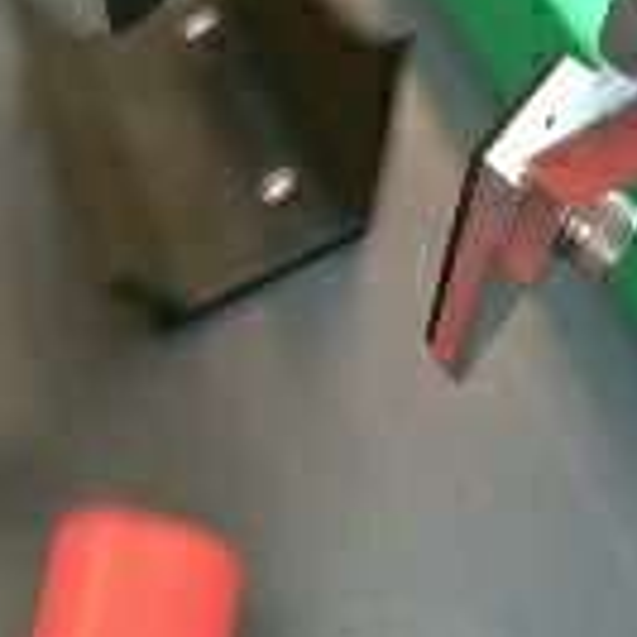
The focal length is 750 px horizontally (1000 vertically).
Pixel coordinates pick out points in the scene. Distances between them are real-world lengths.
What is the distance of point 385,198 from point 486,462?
90 millimetres

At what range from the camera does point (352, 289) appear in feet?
0.926

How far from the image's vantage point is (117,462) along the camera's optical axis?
243 mm

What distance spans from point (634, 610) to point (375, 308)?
0.363 feet

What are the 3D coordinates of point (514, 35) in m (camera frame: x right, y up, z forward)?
(0.080, 0.088, 0.313)

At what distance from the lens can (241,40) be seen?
322 mm

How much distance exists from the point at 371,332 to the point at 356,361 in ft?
0.037

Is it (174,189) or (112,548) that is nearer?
(112,548)

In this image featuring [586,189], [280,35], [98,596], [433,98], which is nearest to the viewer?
[586,189]

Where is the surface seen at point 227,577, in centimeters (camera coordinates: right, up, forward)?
(-2.5, -5.3, 20.6)

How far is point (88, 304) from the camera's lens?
266mm

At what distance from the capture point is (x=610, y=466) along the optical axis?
0.264 m

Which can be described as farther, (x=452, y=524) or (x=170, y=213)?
(x=170, y=213)

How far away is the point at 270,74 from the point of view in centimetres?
31.5

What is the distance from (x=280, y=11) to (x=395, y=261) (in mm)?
87

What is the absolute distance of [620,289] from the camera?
0.961ft

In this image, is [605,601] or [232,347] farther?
[232,347]

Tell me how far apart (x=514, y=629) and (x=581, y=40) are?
15.9 centimetres

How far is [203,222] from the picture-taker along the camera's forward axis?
0.916 ft

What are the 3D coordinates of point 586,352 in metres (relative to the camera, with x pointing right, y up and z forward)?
(0.097, -0.009, 0.282)

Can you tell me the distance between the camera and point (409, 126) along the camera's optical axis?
12.62 inches

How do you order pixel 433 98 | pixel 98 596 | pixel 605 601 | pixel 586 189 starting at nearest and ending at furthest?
pixel 586 189, pixel 98 596, pixel 605 601, pixel 433 98

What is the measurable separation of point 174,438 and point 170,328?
33 mm
